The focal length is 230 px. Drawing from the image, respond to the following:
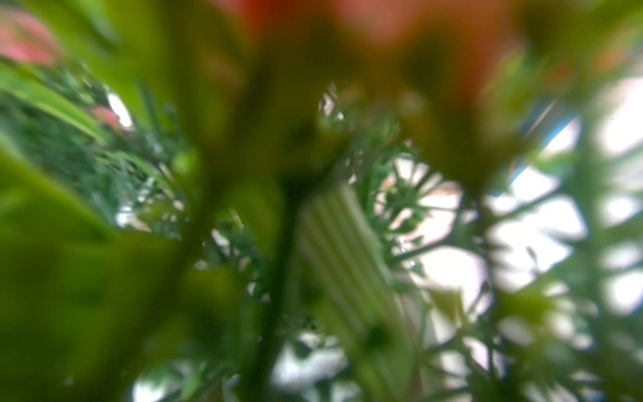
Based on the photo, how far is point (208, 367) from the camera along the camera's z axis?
0.078 metres

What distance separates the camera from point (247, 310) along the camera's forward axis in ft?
0.211

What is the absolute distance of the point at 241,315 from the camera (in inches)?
2.53

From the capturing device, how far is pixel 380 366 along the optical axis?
7.9cm

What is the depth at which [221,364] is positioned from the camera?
66mm

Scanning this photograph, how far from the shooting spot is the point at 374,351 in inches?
3.15

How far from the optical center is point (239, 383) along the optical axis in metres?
0.080

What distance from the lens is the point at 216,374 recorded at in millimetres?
62
